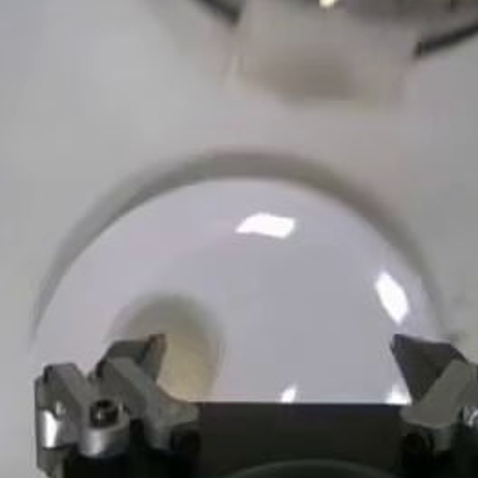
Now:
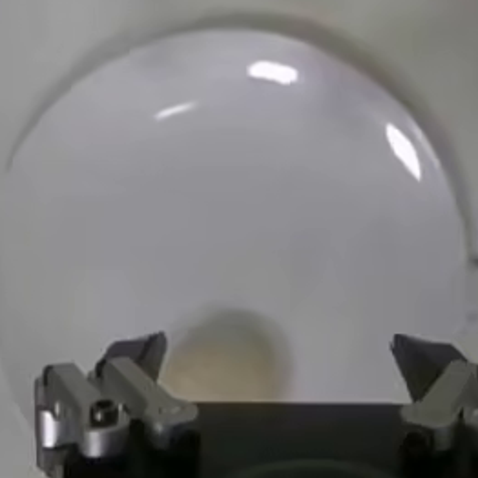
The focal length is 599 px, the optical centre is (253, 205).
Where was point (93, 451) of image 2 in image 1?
on the gripper
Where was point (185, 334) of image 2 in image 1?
hidden
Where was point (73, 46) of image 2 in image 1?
[82, 199]
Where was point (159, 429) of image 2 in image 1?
on the gripper
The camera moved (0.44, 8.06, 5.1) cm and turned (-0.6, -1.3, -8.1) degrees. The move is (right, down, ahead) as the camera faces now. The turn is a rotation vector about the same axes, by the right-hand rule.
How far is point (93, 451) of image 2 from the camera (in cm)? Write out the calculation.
Same point in image 1: it moves with the camera, so can't triangulate
Depth ≈ 13.9 cm
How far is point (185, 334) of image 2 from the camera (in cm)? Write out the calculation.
Same point in image 1: hidden, so can't triangulate
Depth ≈ 39.9 cm
